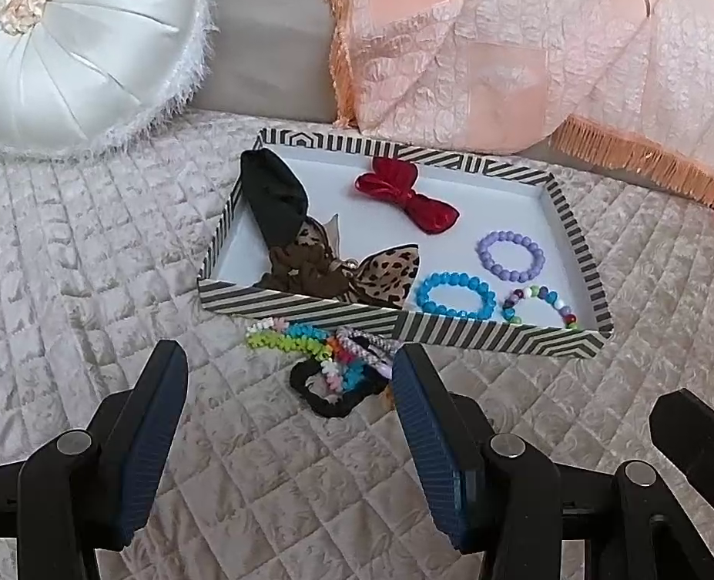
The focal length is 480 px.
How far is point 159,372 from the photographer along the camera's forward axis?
98 mm

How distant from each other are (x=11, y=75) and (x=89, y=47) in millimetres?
102

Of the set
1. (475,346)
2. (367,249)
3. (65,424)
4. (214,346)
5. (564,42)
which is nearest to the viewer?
(65,424)

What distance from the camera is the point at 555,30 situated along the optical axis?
18.75 inches

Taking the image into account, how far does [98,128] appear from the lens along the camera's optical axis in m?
0.438

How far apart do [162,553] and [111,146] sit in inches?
16.79

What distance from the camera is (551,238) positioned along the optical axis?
47.1 cm

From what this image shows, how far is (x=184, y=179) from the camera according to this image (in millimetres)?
466

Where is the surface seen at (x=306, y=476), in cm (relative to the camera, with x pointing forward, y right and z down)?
(27.3, -2.7, 11.4)

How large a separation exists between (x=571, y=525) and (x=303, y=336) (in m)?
0.282

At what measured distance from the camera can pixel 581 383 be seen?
1.155 ft

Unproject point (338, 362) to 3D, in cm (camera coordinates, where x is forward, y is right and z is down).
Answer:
(32.6, -1.2, 5.0)

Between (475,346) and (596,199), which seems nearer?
(475,346)

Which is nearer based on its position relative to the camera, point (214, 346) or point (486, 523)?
point (486, 523)

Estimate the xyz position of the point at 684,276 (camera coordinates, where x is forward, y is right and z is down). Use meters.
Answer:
(0.469, 0.393, -0.004)

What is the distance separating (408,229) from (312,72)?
27.7 cm

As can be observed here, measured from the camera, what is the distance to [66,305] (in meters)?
0.324

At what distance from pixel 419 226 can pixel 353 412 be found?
8.28 inches

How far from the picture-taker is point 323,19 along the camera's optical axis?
524mm

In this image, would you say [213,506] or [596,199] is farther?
[596,199]

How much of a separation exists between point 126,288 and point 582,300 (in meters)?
0.395

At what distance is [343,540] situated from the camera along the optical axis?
0.814 feet

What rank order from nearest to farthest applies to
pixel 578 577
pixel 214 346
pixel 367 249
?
pixel 578 577, pixel 214 346, pixel 367 249
